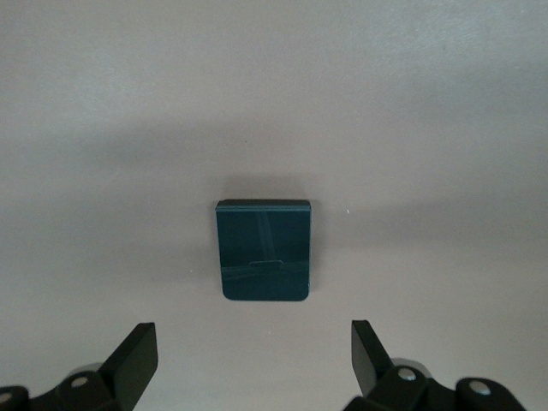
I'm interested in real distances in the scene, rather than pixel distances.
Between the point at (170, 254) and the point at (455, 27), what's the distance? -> 26.3cm
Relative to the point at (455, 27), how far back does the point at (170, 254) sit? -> 6.6cm
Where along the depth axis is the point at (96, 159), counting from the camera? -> 25.1cm
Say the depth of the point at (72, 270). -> 28.5cm
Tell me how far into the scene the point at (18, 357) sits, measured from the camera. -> 32.3cm
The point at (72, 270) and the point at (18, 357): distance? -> 12.6cm
